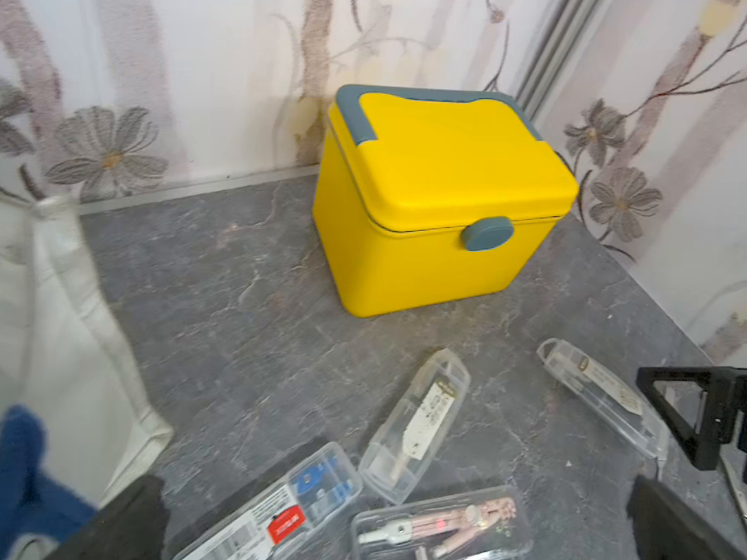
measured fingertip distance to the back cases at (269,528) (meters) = 0.251
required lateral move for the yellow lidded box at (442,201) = right
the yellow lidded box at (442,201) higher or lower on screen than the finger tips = higher
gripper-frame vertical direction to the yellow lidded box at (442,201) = down
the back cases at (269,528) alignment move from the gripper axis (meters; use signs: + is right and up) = -0.083, -0.203
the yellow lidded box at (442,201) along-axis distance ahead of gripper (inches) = 10.3
